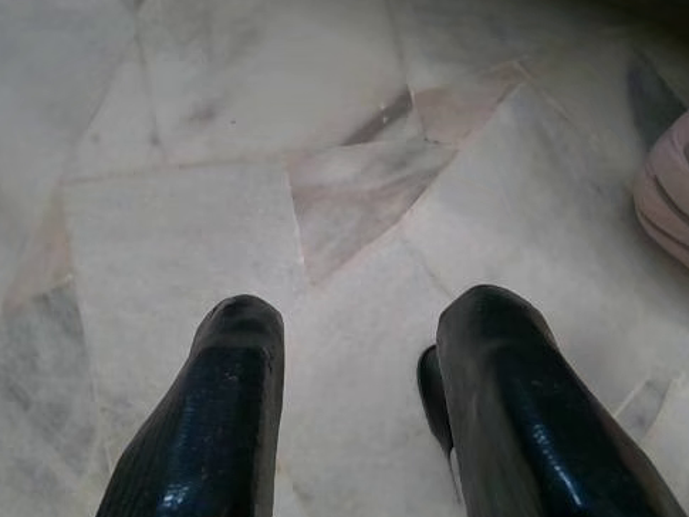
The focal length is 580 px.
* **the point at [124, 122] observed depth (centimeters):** 76.0
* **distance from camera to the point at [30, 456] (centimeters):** 68.8
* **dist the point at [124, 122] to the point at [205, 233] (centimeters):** 19.7
